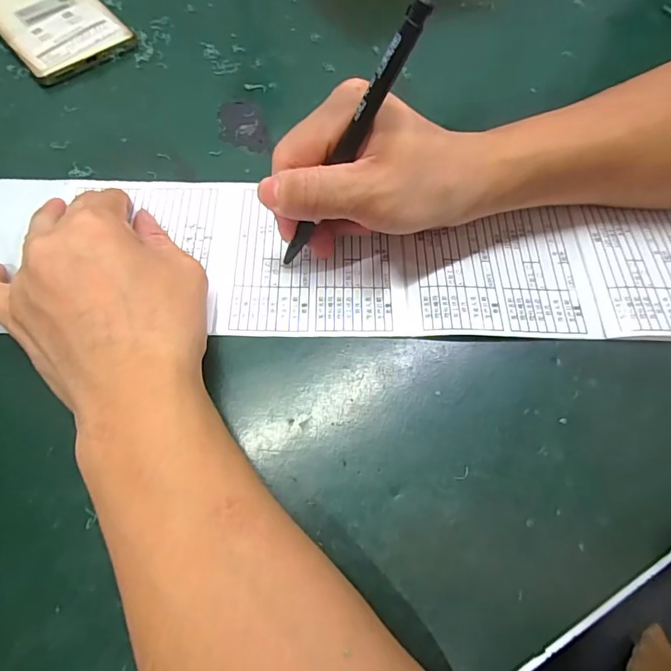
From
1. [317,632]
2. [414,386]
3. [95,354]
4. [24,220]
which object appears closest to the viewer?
[317,632]

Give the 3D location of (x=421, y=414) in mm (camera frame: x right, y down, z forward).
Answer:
(41, 38, 228)

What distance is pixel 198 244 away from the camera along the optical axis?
0.862 feet

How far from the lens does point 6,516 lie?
0.206 metres

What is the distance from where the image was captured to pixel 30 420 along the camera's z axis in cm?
22.4

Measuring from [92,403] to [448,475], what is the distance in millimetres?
155

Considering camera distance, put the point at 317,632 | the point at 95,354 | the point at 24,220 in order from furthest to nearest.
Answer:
the point at 24,220, the point at 95,354, the point at 317,632

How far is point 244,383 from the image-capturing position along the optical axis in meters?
0.231

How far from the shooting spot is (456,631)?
0.626 feet

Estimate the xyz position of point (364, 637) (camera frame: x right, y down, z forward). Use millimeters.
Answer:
(9, 95, 152)

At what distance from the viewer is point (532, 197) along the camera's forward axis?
0.796 feet

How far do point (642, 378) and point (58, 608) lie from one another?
0.285 meters

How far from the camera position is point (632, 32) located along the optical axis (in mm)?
358

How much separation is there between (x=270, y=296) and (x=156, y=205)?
95mm

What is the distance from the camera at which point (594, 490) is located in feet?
0.701

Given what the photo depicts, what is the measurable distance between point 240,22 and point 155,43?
2.59 inches

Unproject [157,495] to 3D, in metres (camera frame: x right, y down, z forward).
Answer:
(-0.063, 0.056, 0.165)

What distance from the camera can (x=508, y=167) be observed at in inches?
8.87

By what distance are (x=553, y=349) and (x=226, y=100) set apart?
26.2 cm

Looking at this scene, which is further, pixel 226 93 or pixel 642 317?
pixel 226 93

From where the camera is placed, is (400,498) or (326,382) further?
(326,382)

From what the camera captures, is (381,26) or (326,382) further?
(381,26)

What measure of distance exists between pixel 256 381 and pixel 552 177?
182 millimetres
